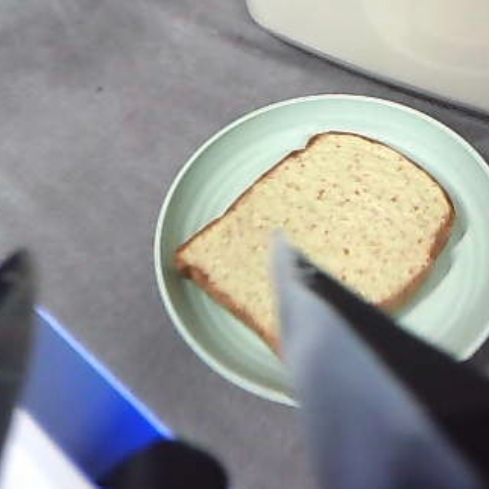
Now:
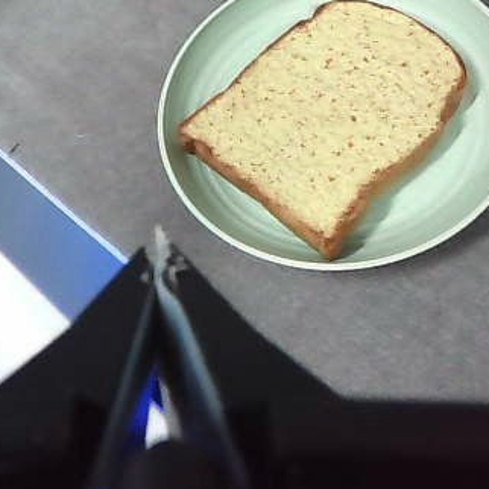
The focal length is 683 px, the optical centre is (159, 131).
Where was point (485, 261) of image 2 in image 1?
hidden
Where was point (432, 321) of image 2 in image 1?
hidden
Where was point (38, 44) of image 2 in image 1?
[40, 160]
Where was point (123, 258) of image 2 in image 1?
[118, 386]
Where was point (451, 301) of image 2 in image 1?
hidden
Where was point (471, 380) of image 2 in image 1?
out of view
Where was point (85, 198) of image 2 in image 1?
[81, 320]
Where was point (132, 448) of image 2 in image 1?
on the gripper
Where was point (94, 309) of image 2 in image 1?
on the gripper
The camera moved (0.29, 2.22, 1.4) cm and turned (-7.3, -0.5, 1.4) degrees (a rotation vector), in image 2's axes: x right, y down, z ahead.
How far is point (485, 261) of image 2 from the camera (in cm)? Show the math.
Same point in image 1: hidden, so can't triangulate
Depth ≈ 33.5 cm
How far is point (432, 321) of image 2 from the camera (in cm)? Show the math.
Same point in image 1: hidden, so can't triangulate
Depth ≈ 32.9 cm
